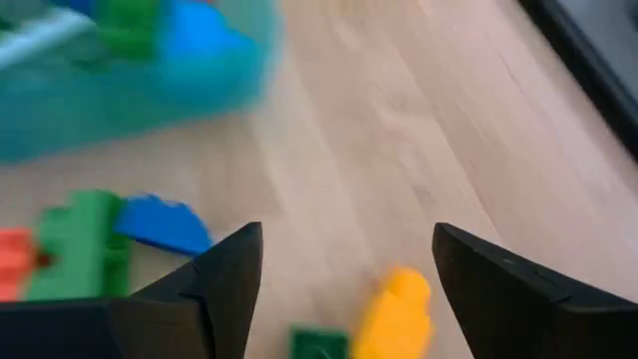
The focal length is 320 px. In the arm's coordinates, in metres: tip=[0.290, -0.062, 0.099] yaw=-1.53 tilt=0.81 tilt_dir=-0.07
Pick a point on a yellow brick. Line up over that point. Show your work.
Yellow brick: at (400, 309)
Spot straight below the gripper: (320, 282)
Offset right in the image ≈ 0.038 m
Offset up in the image ≈ -0.018 m
Image right, in the arm's axes = (cos(yaw), sin(yaw)) = (cos(-1.53), sin(-1.53)) = (0.041, -0.999)
Image up, in the arm's axes = (-sin(yaw), cos(yaw)) = (0.999, 0.041)
Move = offset right × image right + offset up × image up = 0.038 × (0.041, -0.999) + (-0.018) × (0.999, 0.041) = (-0.016, -0.039) m
Target = tip + move = (0.290, -0.062) + (-0.016, -0.039) = (0.274, -0.101) m
Distance to move = √((-0.016)² + (-0.039)²) = 0.042 m
Lined up before the move (within 0.02 m)? 0.042 ≥ 0.02, so no
